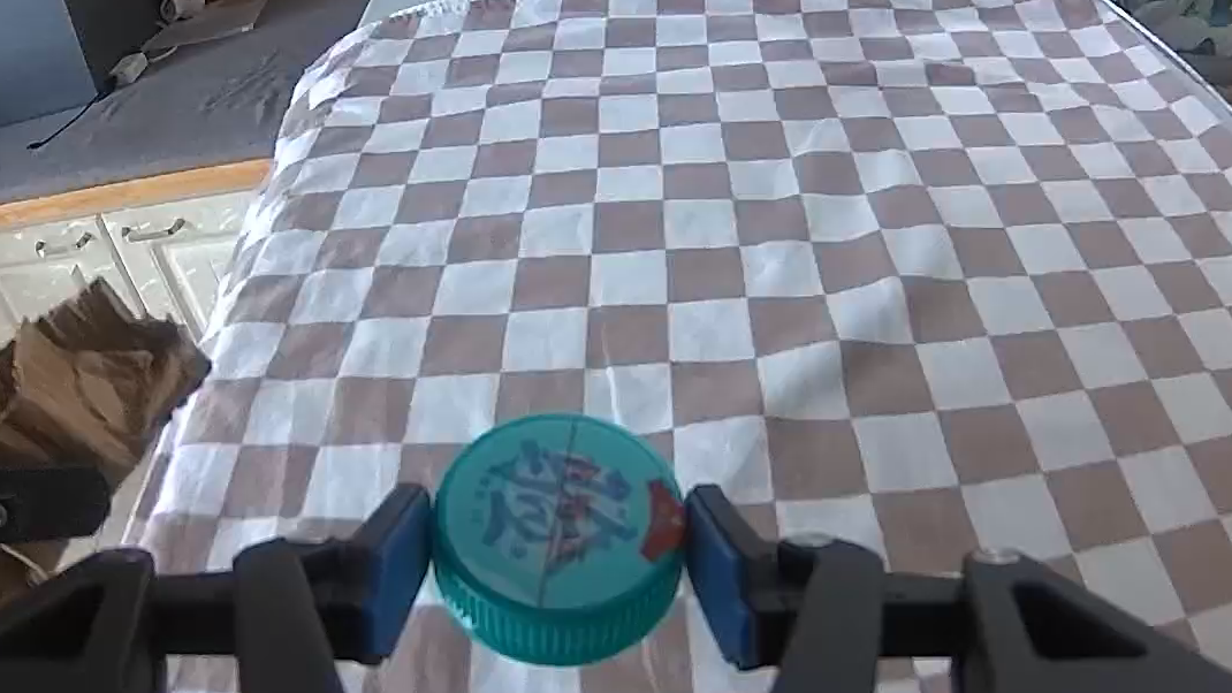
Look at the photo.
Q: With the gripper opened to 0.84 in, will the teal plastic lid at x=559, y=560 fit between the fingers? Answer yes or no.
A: No.
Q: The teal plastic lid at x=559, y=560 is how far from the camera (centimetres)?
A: ~12.5 cm.
